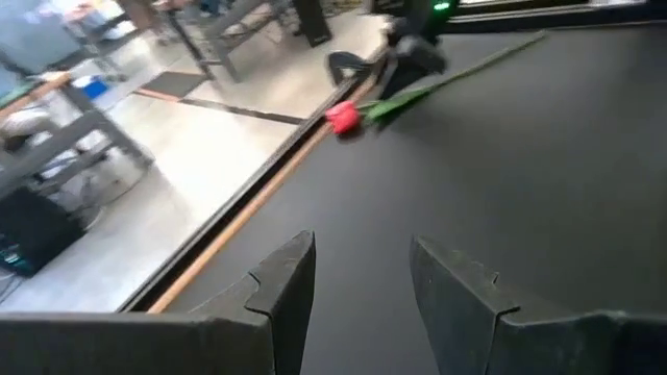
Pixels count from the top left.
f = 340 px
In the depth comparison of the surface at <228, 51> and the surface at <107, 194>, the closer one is the surface at <107, 194>.
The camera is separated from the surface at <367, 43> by 3.00 m.
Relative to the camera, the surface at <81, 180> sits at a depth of 3.01 m.
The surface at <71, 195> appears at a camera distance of 2.89 m.
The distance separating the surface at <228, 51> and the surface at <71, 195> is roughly 2.03 m.
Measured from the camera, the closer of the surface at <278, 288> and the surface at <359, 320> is the surface at <278, 288>.
